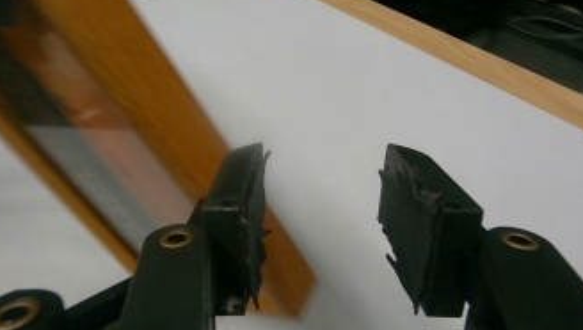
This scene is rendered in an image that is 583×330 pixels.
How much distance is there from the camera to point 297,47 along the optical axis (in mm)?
433

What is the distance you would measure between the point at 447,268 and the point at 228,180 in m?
0.05

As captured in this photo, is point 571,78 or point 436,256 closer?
point 436,256

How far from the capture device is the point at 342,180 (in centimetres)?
29.6

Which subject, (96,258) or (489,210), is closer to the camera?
(96,258)

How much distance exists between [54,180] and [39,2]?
0.11m

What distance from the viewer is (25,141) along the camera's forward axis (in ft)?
0.58

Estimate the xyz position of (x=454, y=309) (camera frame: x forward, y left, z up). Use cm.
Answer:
(7.9, -3.3, -3.0)

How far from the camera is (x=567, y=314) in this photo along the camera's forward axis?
5.2 centimetres

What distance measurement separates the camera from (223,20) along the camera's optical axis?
47.9 centimetres

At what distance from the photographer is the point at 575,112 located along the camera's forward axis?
1.245 ft

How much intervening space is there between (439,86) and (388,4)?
4.196ft

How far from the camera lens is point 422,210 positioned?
79 millimetres

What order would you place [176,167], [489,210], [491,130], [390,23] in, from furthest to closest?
1. [390,23]
2. [491,130]
3. [489,210]
4. [176,167]

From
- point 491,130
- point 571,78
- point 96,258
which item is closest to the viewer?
point 96,258

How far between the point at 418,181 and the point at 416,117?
281 millimetres

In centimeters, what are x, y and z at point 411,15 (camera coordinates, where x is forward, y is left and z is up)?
(147.6, -46.0, 57.7)

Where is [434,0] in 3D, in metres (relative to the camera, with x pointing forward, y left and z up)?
(1.404, -0.522, 0.601)

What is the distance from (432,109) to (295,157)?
141 mm

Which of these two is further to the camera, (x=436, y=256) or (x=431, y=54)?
(x=431, y=54)

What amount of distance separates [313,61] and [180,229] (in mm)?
365

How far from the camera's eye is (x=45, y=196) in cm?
28.6

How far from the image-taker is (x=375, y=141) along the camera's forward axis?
32.6cm
